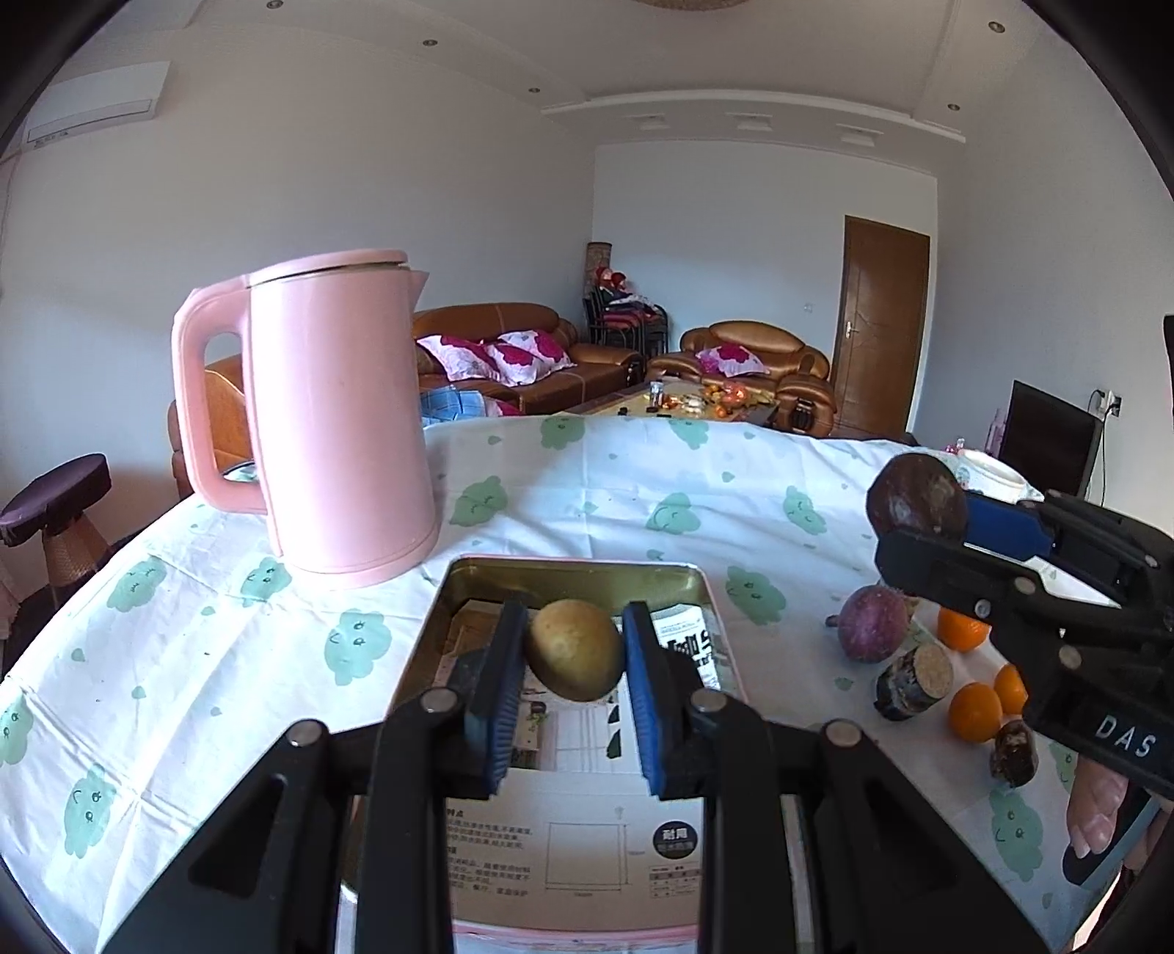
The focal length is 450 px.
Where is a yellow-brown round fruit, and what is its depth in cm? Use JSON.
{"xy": [572, 641], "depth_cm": 10.3}
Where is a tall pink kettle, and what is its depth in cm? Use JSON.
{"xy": [323, 326], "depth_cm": 22.6}
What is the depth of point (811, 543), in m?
0.368
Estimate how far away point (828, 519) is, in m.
0.408
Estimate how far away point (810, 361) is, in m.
3.305
